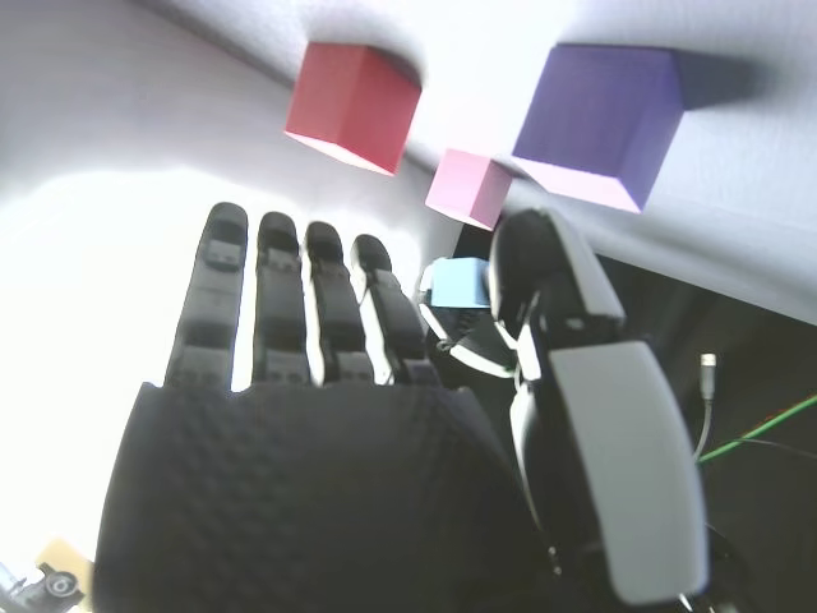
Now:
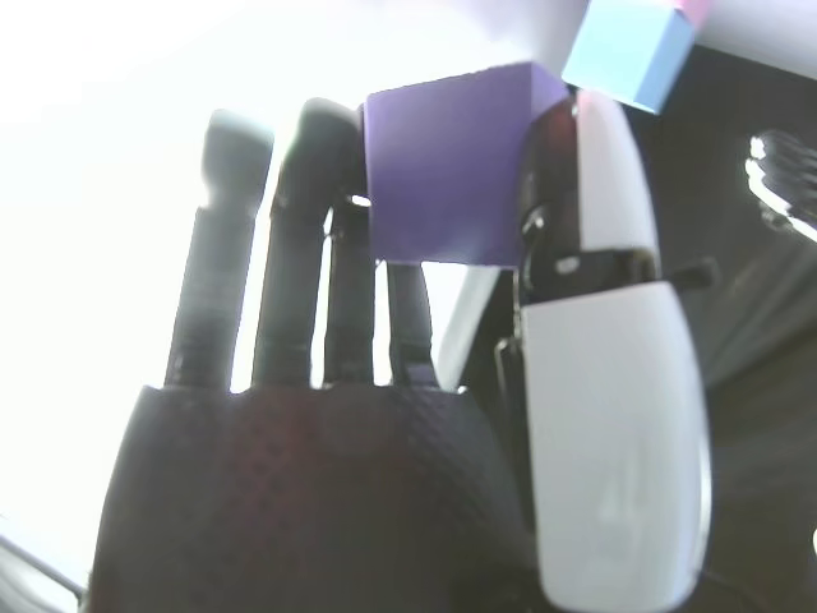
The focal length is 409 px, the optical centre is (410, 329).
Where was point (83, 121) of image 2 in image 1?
[132, 238]
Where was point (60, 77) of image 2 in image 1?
[128, 215]
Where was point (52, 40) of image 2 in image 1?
[130, 197]
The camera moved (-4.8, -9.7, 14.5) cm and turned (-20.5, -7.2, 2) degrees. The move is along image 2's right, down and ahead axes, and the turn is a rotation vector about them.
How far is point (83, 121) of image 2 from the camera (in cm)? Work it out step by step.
In image 1: (132, 238)
Lens distortion: too large to triangulate
Depth by eye ≈ 19.8 cm
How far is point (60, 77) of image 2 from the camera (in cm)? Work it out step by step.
In image 1: (128, 215)
Lens distortion: too large to triangulate
Depth by eye ≈ 18.2 cm
